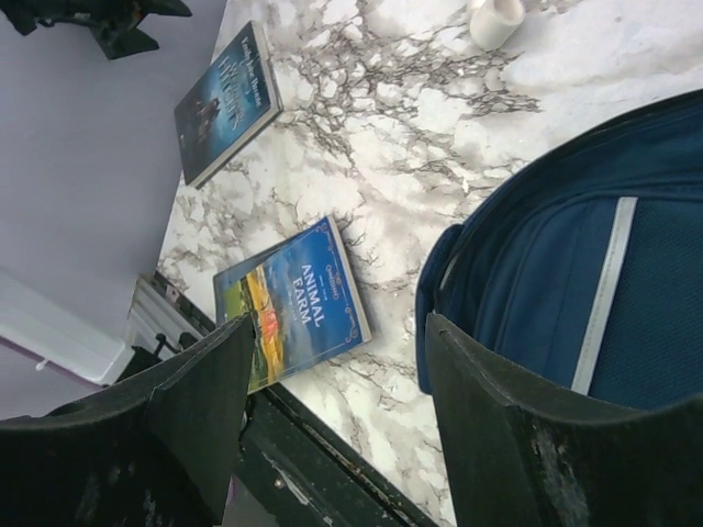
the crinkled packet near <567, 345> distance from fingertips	crinkled packet not found
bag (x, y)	<549, 264>
